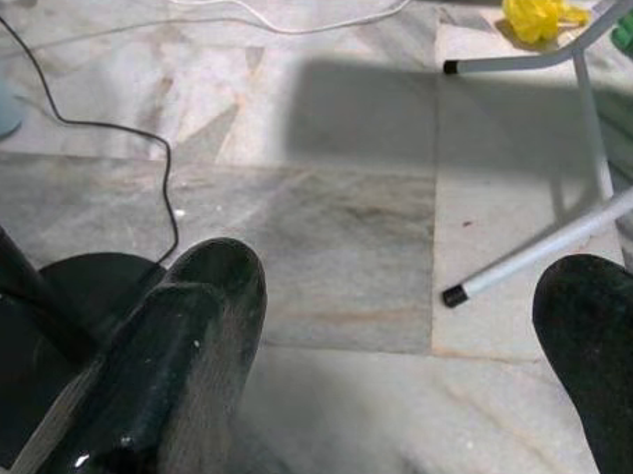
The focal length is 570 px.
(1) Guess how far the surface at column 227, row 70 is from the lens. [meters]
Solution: That's 1.072 m.
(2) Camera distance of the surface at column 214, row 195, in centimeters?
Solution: Somewhere near 92.0 cm.
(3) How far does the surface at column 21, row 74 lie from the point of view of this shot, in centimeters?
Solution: It's about 106.7 cm away.
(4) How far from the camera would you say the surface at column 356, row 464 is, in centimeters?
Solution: 70.0 cm or so.
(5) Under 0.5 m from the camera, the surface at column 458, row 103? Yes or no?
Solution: no
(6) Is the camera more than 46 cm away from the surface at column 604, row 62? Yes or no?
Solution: yes
